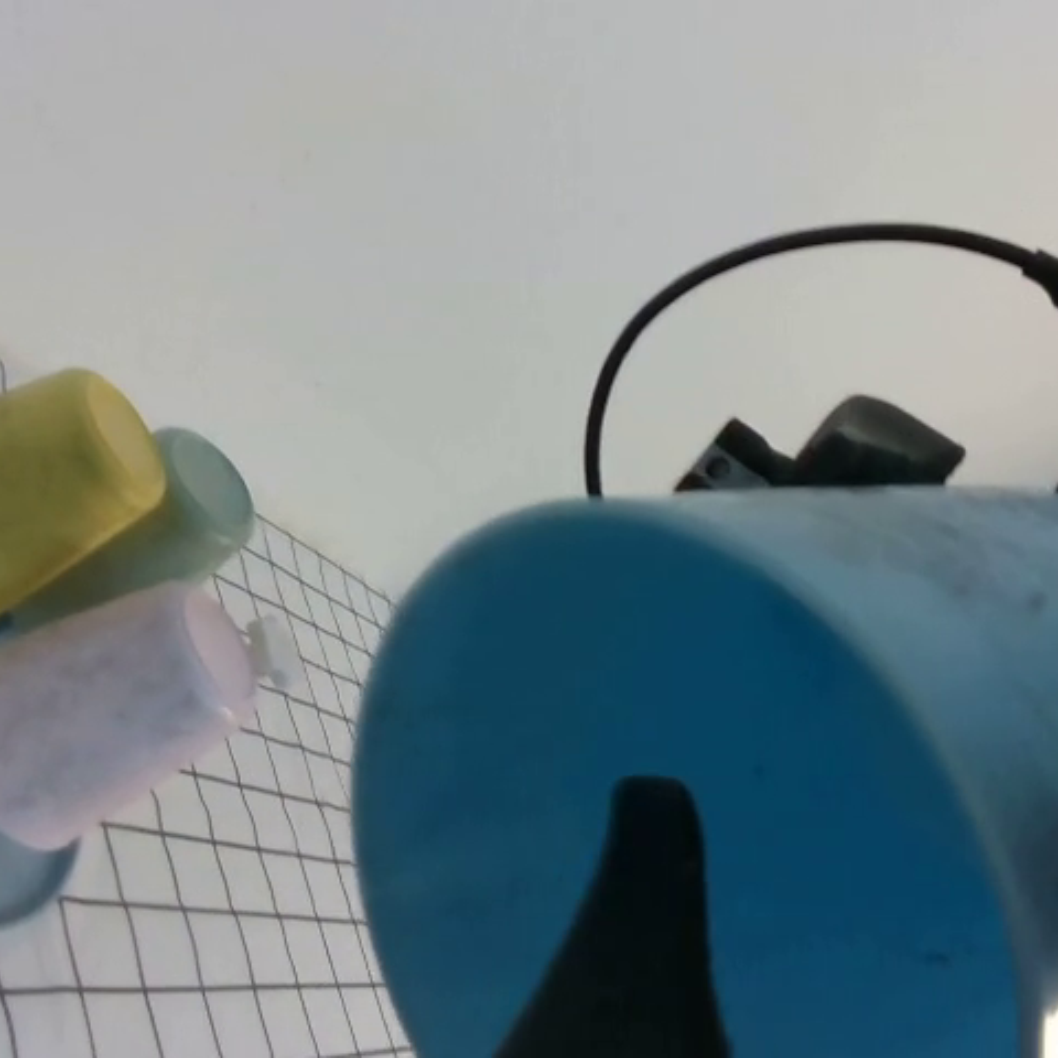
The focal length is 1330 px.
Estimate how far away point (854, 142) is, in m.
0.760
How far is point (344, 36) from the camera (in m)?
0.602
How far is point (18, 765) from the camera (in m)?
0.421
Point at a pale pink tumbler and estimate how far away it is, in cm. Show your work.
Pixel: (73, 715)
Opposite edges: (57, 622), (142, 793)
Size in the image = √((142 - 57)² + (793 - 622)²) = 191 px
True size ≈ 6.4 cm
Distance = focal length · true size / size in the image = 1330 · 6.4 / 191 = 44.6 cm
